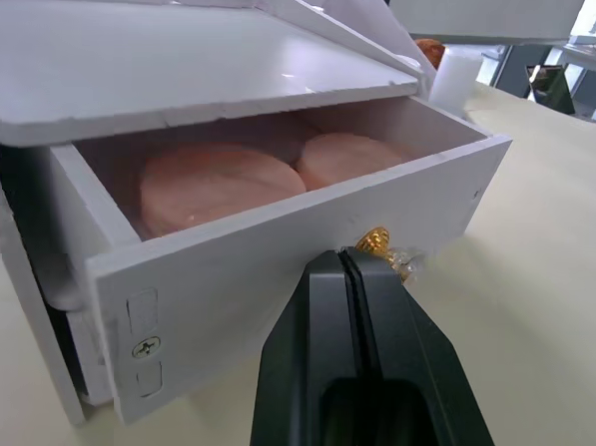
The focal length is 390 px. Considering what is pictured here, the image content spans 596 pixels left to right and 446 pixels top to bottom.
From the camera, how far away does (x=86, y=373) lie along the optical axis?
12.8 centimetres

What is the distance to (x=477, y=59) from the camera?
238 millimetres

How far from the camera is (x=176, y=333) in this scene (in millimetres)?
85

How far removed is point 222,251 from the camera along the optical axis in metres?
0.077

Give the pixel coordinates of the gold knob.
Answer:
[377, 245]

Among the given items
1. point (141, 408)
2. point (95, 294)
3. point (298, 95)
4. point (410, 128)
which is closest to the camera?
point (95, 294)

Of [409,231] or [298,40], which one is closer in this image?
[409,231]

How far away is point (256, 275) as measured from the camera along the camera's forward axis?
89 millimetres

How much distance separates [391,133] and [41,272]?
0.153 meters

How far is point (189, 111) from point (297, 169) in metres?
0.052

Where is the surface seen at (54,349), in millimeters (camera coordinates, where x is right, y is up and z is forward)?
(-73, -38, 118)

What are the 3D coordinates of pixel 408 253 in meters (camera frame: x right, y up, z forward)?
(0.039, -0.011, 0.138)

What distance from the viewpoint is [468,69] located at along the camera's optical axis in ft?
0.782

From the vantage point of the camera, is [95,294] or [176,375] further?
[176,375]

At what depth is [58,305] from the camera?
10.6 cm

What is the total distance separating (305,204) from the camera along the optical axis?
3.36 inches

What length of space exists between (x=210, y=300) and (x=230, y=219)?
20 millimetres

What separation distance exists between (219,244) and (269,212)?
0.041ft
